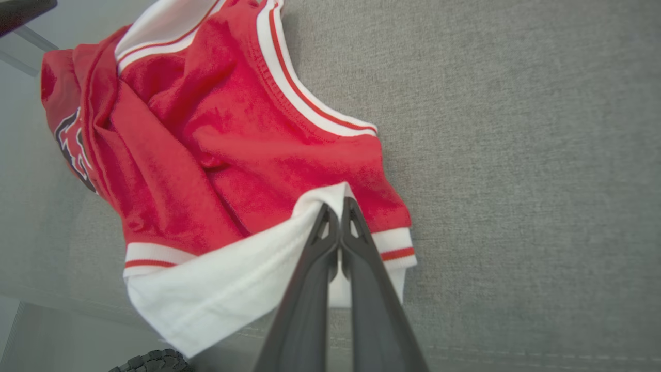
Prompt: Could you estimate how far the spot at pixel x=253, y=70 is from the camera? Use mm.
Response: 167 mm

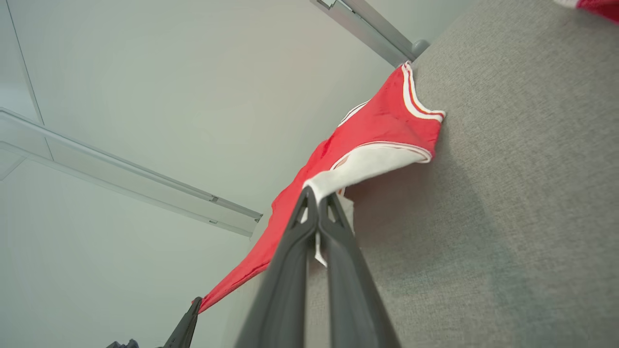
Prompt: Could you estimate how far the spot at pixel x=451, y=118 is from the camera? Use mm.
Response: 198 mm

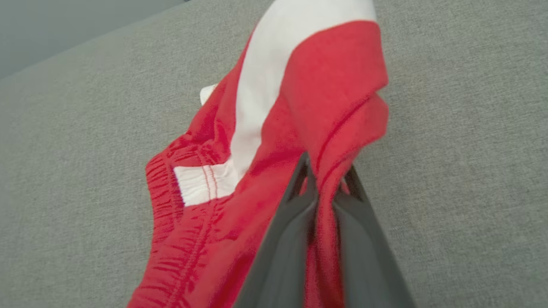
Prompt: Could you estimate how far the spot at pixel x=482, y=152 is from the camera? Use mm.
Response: 144 mm

